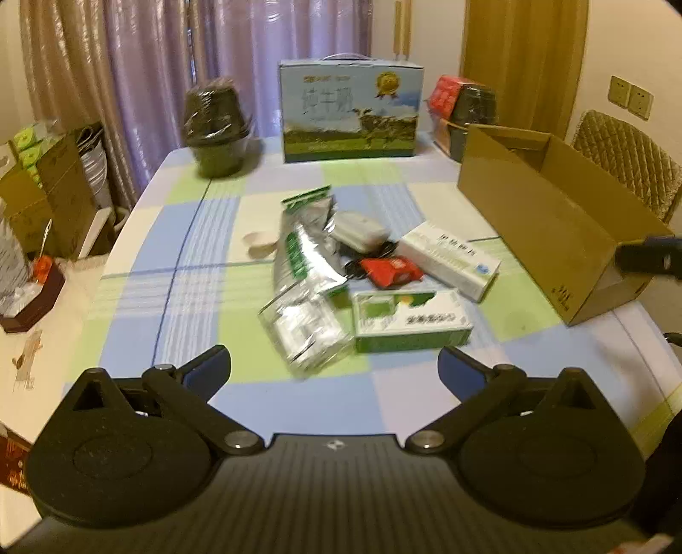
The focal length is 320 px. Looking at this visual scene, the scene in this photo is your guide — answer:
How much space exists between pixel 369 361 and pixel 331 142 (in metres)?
0.447

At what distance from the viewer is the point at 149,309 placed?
13.10 inches

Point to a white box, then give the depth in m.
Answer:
(452, 260), 0.358 m

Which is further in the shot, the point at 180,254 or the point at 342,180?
the point at 342,180

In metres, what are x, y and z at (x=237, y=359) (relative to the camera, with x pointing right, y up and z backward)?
(-0.096, -0.087, -0.293)

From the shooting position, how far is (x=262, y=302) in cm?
34.8

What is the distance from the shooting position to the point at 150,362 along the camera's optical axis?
0.924ft

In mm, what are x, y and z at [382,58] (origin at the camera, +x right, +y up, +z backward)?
(194, 898, -1114)

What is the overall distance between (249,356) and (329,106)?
461mm

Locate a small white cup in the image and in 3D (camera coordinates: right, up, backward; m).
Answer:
(258, 243), at (-0.099, 0.035, -0.397)

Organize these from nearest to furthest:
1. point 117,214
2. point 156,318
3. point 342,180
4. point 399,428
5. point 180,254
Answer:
point 399,428 → point 156,318 → point 180,254 → point 342,180 → point 117,214

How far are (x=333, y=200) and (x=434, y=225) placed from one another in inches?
5.62

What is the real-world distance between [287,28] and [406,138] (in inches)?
40.14

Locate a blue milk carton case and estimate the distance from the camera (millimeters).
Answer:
(350,111), 546 millimeters

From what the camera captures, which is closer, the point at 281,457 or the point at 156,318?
the point at 281,457

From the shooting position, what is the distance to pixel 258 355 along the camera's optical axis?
297mm

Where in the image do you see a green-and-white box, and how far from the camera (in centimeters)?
[409, 324], 28.9 centimeters

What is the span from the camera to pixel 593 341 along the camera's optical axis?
0.292 m

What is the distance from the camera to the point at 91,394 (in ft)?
0.222

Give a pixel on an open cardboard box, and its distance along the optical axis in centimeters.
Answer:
[546,222], 33.0 centimeters

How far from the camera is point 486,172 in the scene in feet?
1.449

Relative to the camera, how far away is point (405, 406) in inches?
10.16

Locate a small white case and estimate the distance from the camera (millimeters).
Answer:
[358, 230], 376 millimeters
